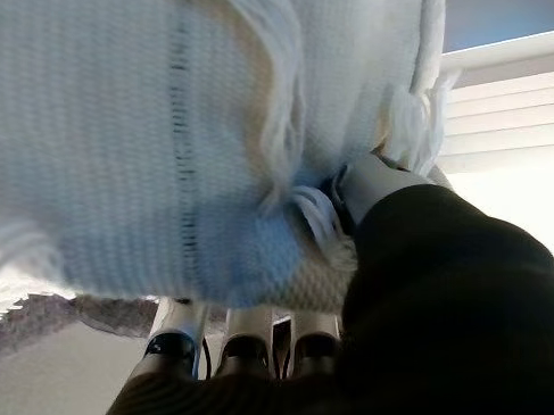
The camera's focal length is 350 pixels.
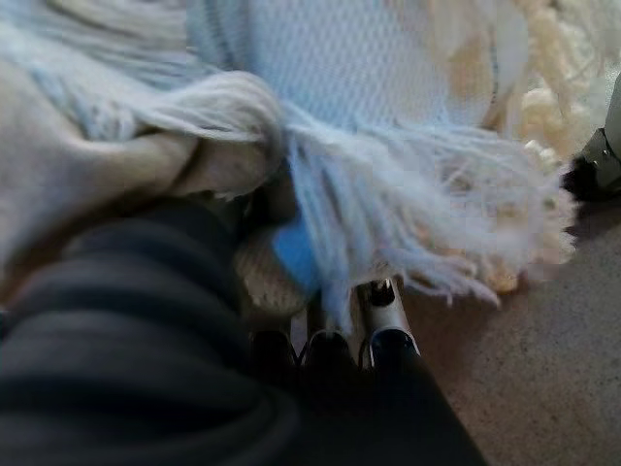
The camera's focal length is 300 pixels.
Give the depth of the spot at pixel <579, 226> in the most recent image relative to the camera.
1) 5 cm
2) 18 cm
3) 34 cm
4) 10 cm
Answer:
3)
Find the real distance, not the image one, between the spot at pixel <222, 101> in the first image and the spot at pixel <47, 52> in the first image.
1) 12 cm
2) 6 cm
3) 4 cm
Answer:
3)
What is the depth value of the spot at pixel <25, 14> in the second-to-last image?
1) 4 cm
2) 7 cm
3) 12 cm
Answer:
2)
